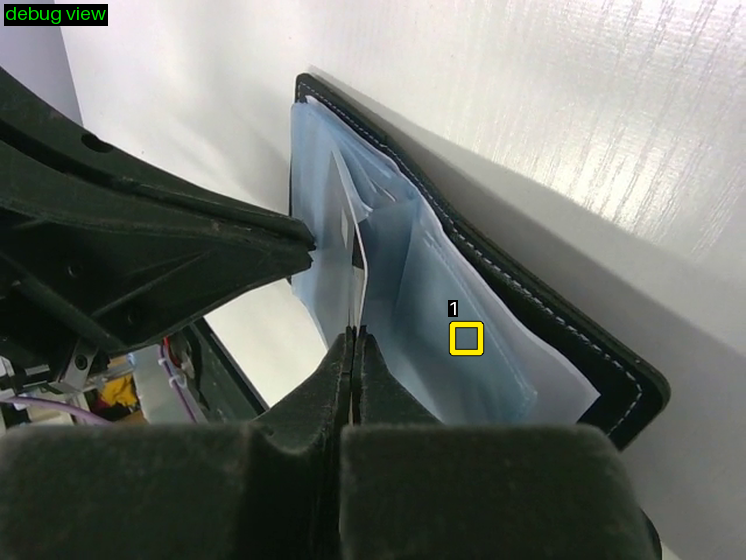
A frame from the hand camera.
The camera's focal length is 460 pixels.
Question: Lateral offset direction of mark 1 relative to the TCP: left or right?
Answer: right

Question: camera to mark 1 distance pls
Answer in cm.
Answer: 11.6

